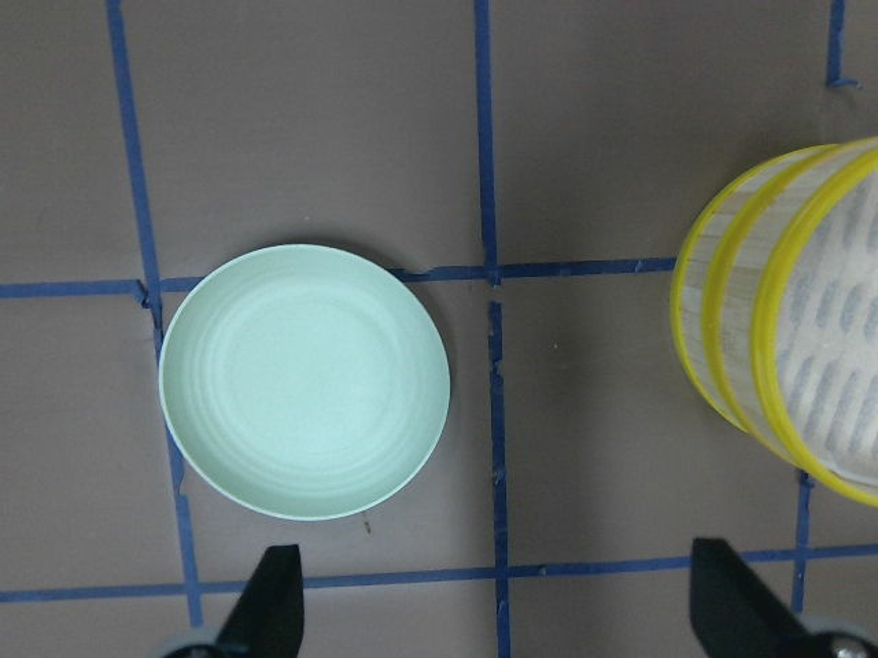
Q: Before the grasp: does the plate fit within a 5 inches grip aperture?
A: nope
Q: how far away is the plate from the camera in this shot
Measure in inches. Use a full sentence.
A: The distance between the lens and the plate is 18.3 inches.
